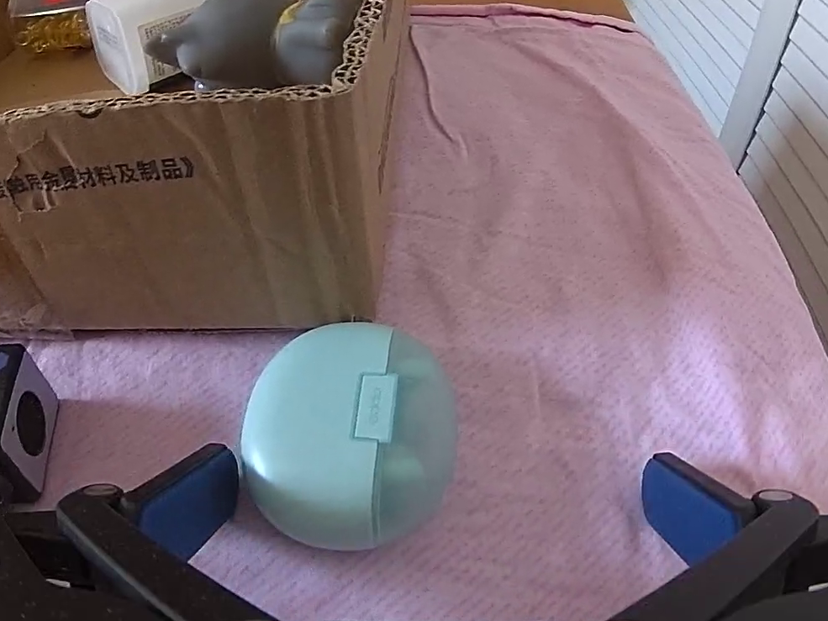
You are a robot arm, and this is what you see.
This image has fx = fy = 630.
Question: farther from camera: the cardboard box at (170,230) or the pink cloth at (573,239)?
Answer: The pink cloth

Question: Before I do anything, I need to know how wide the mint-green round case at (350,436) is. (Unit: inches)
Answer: About 1.8 inches

